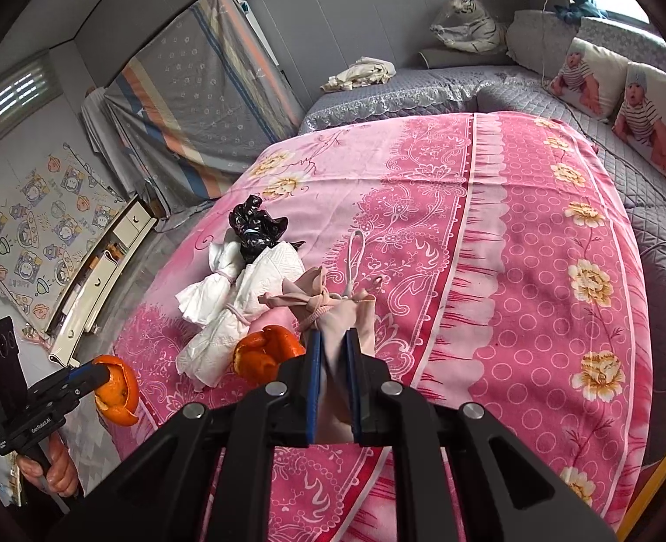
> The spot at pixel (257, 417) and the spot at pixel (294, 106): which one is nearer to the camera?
The nearer one is the spot at pixel (257, 417).
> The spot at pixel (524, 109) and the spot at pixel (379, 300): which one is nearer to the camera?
The nearer one is the spot at pixel (379, 300).
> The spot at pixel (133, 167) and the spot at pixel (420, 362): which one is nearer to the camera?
The nearer one is the spot at pixel (420, 362).
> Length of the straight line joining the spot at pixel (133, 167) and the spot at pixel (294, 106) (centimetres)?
181.4 cm or so.
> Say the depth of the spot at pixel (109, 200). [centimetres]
208.9 cm.
